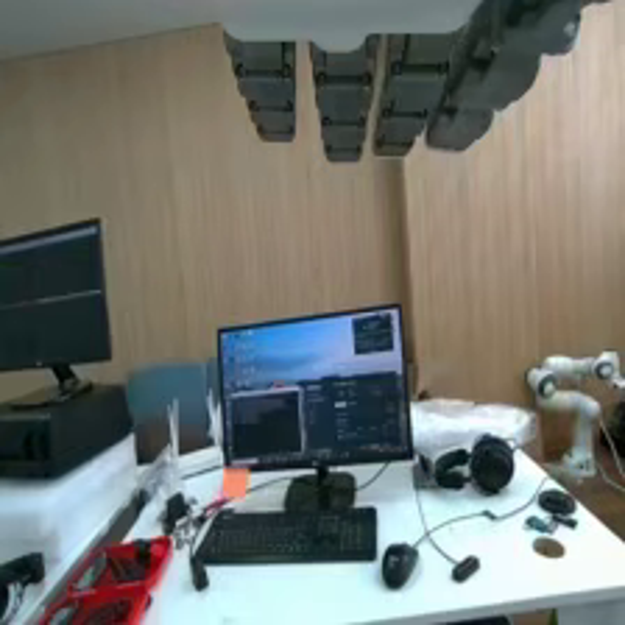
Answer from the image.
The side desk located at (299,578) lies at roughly 831 millimetres from the camera.
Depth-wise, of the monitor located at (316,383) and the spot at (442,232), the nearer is the monitor located at (316,383).
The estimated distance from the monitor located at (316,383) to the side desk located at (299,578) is 388 millimetres.
